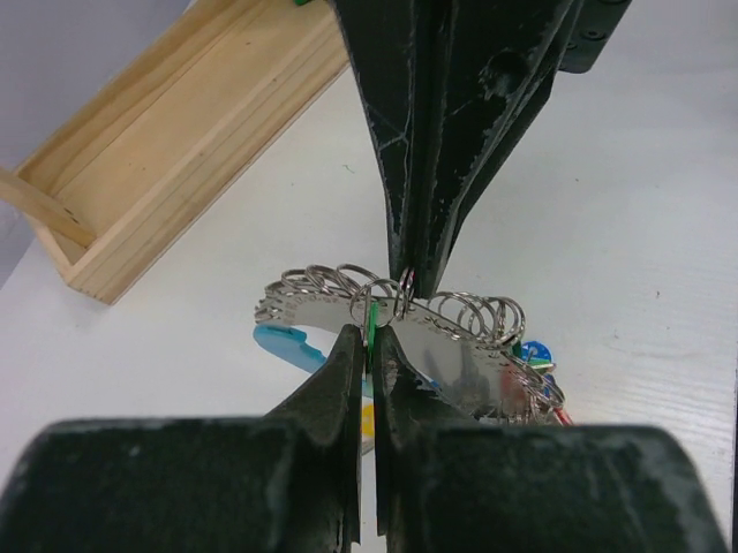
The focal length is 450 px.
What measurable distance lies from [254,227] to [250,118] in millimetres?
110

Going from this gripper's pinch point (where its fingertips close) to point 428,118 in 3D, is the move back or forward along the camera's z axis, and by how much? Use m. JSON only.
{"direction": "back", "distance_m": 0.051}

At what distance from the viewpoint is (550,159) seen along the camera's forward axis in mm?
357

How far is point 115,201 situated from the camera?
0.510 m

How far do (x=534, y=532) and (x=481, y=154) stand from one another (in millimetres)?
83

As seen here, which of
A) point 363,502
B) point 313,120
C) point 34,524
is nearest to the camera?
point 34,524

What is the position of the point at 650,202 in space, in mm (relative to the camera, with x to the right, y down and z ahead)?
(195, -52, 316)

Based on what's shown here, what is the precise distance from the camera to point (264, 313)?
187mm

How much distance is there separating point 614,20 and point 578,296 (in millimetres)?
227

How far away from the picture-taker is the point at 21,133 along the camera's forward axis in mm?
535

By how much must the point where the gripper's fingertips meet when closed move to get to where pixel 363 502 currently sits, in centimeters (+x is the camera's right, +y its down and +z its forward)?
(0.0, 2.1, -7.0)

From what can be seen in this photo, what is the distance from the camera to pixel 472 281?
13.13 inches

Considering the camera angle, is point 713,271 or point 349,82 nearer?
point 713,271

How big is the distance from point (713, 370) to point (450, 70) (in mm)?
271

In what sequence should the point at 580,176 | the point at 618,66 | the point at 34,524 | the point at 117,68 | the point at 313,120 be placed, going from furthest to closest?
1. the point at 117,68
2. the point at 313,120
3. the point at 618,66
4. the point at 580,176
5. the point at 34,524

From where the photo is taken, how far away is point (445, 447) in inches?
1.27

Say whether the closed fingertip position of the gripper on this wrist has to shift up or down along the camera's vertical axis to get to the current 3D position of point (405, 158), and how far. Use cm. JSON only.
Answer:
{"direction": "up", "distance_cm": 4.7}

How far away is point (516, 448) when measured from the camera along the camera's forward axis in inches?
1.27

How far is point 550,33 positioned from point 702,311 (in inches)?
10.73

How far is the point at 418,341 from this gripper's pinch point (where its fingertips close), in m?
0.024

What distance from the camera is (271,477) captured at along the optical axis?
3.1cm

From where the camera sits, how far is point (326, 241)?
394mm

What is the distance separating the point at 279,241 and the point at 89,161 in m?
0.327

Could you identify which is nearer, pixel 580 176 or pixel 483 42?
pixel 483 42

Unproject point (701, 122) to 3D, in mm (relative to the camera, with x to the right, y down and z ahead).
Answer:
(242, -114, 330)

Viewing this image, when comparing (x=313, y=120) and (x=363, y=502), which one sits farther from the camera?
(x=313, y=120)

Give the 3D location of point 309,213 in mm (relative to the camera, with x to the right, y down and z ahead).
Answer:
(-61, -57, 414)
